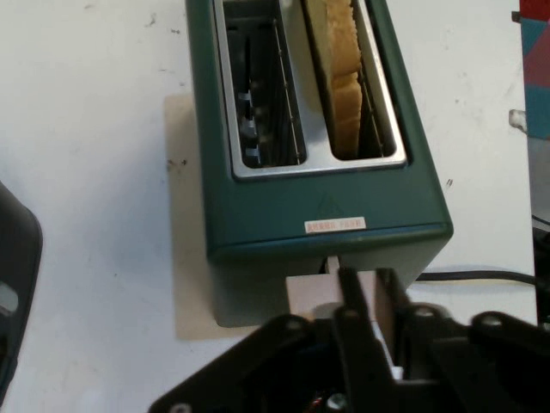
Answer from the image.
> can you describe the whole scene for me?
a dark green two-slot toaster with a silver top sits on a scuffed white table, with a slice of bread in the right slot and the left one empty. a black gripper reaches in from the bottom toward the front of the toaster. there's a black cord on the right and part of a dark object at the left edge.
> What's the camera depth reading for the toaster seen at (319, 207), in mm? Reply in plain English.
The toaster seen at (319, 207) lies at roughly 255 millimetres from the camera.
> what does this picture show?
a robot gripper at the front of a green toaster that has a slice of bread in one of its slots.
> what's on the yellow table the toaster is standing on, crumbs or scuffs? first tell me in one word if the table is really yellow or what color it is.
white
